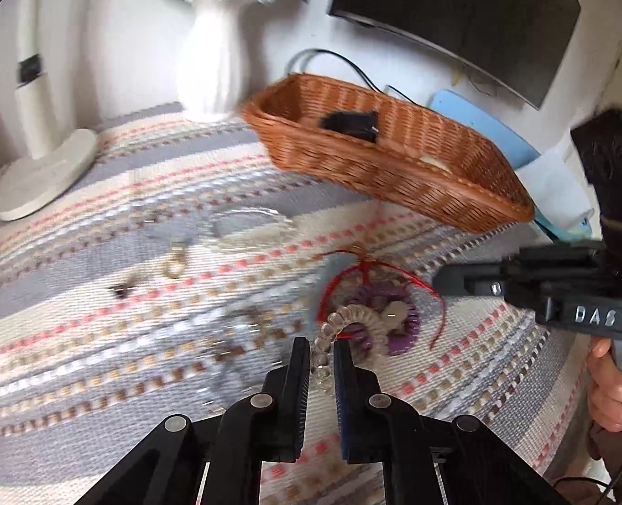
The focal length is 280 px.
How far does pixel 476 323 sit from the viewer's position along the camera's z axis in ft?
0.63

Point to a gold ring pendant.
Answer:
[175, 268]

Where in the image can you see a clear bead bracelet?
(248,226)

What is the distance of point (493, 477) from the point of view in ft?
0.13

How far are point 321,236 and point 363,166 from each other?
0.07 metres

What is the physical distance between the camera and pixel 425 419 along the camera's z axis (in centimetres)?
6.7

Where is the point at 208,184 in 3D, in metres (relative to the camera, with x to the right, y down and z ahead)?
(-0.092, -0.061, 0.237)

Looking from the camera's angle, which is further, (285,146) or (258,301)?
(285,146)

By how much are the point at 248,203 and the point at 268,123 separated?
0.07 m

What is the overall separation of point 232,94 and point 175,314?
26.9 cm

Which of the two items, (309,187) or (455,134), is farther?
(455,134)

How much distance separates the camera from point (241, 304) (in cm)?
16.9

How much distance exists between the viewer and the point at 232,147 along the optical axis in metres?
0.28

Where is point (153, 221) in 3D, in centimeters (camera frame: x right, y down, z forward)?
(-12.5, -2.6, 19.8)

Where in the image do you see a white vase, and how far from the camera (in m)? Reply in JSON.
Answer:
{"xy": [206, 65], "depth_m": 0.252}

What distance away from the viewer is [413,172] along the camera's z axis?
8.02 inches

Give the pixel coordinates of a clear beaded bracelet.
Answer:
[330, 339]

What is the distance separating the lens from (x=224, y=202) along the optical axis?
0.23m

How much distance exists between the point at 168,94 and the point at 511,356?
0.52m

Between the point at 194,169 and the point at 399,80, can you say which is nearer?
the point at 194,169

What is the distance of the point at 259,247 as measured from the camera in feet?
0.66
